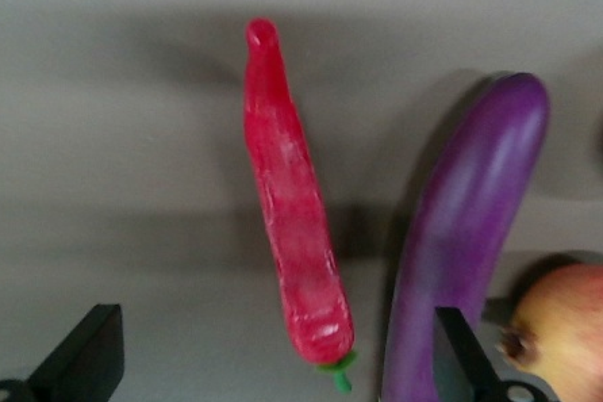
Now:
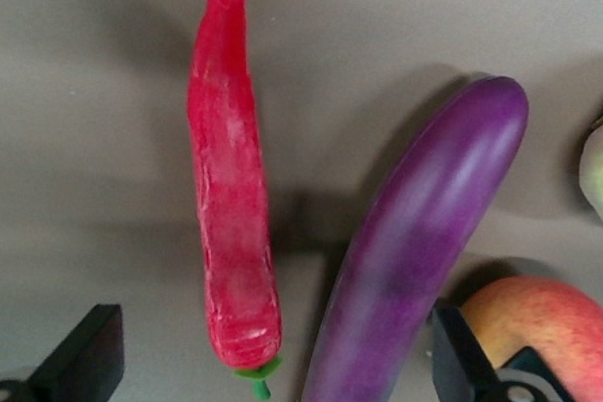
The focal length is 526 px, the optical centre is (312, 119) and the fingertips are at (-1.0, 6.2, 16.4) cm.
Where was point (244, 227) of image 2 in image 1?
[307, 236]
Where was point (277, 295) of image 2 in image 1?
[346, 295]
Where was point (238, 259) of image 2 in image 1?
[306, 264]
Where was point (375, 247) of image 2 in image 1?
[425, 244]
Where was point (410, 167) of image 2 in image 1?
[446, 165]
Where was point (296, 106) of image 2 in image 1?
[339, 123]
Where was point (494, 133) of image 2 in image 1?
[519, 126]
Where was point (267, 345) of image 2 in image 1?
[341, 340]
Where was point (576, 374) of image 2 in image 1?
out of view
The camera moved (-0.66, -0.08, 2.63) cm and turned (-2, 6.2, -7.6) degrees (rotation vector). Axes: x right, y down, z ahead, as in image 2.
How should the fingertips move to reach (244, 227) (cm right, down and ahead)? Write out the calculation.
Same point in image 1: (307, 236)
Lens distortion: small
Without the rotation = (307, 236) rotated by (2, -6.2, 7.6) degrees = (236, 212)
Parallax in y = 212 − 227 = -15 px
Pixels from centre = 212 − 119 = 93 px
Depth = (focal length × move down − pixels from centre × move ahead) ÷ parallax = (526 × (-0.08) − 93 × 2.63) ÷ (-15) = (-42.08 − 244.59) ÷ (-15) = -286.67 ÷ (-15) = 19.1 cm
Right of the camera = (x − centre x) × depth ÷ focal length = (244 − 312) × 19.1 ÷ 526 = -2.5 cm
Down from the camera = (y − centre y) × depth ÷ focal length = (227 − 119) × 19.1 ÷ 526 = 3.9 cm
From the fingertips = (right, down, depth) − fingertips = (-2.5, 3.9, 19.1) − (-1.0, 6.2, 16.4) = (-1.5, -2.3, 2.7) cm
Is that point where the fingertips would close? no
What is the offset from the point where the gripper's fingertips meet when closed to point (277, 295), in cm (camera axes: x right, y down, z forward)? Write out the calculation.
Same point in image 1: (346, 295)
Lens distortion: small
Without the rotation = (346, 295) rotated by (2, -6.2, 7.6) degrees = (267, 274)
Parallax in y = 274 − 295 = -21 px
Pixels from centre = 274 − 119 = 155 px
Depth = (focal length × move down − pixels from centre × move ahead) ÷ parallax = (526 × (-0.08) − 155 × 2.63) ÷ (-21) = (-42.08 − 407.65) ÷ (-21) = -449.73 ÷ (-21) = 21.4 cm
Right of the camera = (x − centre x) × depth ÷ focal length = (277 − 312) × 21.4 ÷ 526 = -1.4 cm
Down from the camera = (y − centre y) × depth ÷ focal length = (295 − 119) × 21.4 ÷ 526 = 7.2 cm
From the fingertips = (right, down, depth) − fingertips = (-1.4, 7.2, 21.4) − (-1.0, 6.2, 16.4) = (-0.4, 1.0, 5.0) cm
Is that point where the fingertips would close? no
